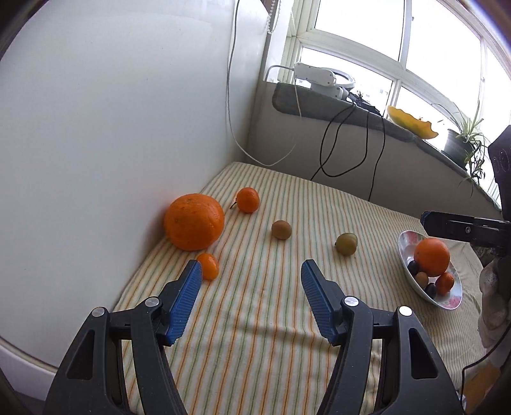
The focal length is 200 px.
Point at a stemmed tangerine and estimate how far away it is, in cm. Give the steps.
Location: (247, 199)
Edge pixels: (240, 189), (254, 211)
Size in the image = sqrt((254 - 240)^2 + (211 - 189)^2) = 26 px
Real size: about 3.7 cm
Depth = focal length * real size / size in the image = 200 * 3.7 / 26 = 28.5 cm
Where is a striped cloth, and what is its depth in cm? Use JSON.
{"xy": [255, 335], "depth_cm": 15.0}
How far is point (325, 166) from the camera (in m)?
0.497
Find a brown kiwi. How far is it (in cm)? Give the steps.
Location: (281, 229)
Edge pixels: (271, 230), (291, 230)
Size in the image = 291 - 271 = 20 px
Real size: about 2.7 cm
Depth = focal length * real size / size in the image = 200 * 2.7 / 20 = 27.0 cm
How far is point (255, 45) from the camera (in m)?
0.317
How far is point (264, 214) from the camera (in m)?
0.296
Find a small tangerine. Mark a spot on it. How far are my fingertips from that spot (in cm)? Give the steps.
Where the fingertips would meet: pixel (251, 263), depth: about 13.1 cm
Small tangerine: pixel (209, 266), depth: about 18.9 cm
Forward = object depth - fingertip depth = 18.9 - 13.1 = 5.8 cm
Right of the fingertips: about -4.2 cm
Down from the fingertips: about 1.9 cm
Distance = sqrt(forward^2 + right^2 + down^2) = sqrt(5.8^2 + (-4.2)^2 + 1.9^2) = 7.4 cm
